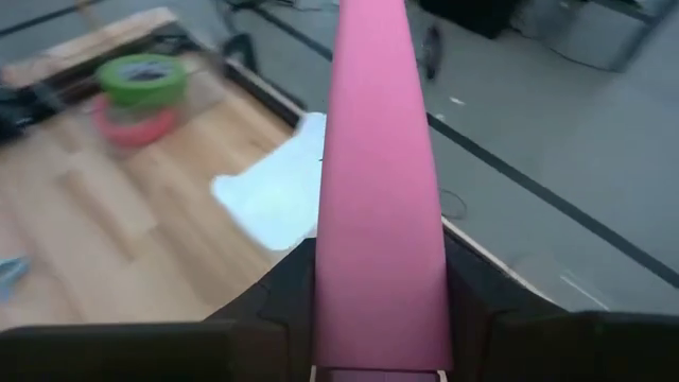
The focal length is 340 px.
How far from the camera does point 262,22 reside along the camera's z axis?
2226 mm

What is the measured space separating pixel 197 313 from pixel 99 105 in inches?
15.76

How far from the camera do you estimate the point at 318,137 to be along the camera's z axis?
20.59 inches

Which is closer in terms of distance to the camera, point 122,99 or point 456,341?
point 456,341

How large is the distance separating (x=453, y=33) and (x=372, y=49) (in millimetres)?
2461

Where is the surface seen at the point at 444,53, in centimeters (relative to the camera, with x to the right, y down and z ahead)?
(66.7, -86.6, 212.2)

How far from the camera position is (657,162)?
1.728m

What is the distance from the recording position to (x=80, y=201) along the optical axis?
0.496m

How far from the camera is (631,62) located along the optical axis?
7.063 feet

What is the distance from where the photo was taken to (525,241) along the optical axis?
1446 mm

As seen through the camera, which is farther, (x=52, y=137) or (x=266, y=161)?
(x=52, y=137)

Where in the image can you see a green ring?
[140,73]

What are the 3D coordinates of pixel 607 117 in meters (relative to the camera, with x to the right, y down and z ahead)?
(1.500, -0.422, 1.884)

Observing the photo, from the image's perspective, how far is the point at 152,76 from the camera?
0.534 meters

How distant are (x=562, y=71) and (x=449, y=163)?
1116 mm

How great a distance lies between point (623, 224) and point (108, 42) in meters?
1.982

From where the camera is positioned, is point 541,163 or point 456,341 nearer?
point 456,341

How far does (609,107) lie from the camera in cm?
192.7
